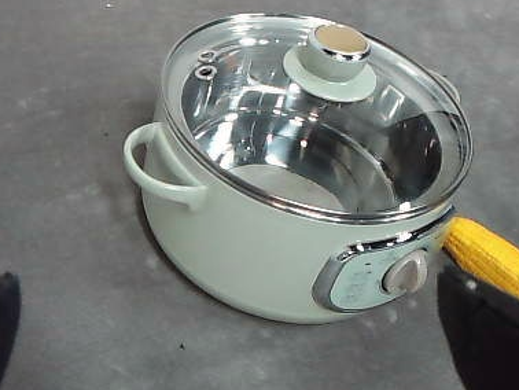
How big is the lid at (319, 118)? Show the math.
Physical span ≈ 23.5 cm
Edge pixels: (164, 72), (469, 164)
Span in the image = sqrt((469 - 164)^2 + (164 - 72)^2) = 319 px
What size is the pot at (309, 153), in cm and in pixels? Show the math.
Physical span ≈ 21.8 cm
Edge pixels: (158, 104), (442, 236)
Span in the image = sqrt((442 - 158)^2 + (236 - 104)^2) = 313 px
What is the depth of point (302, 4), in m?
0.874
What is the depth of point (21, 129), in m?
0.591
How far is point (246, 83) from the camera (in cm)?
54.1
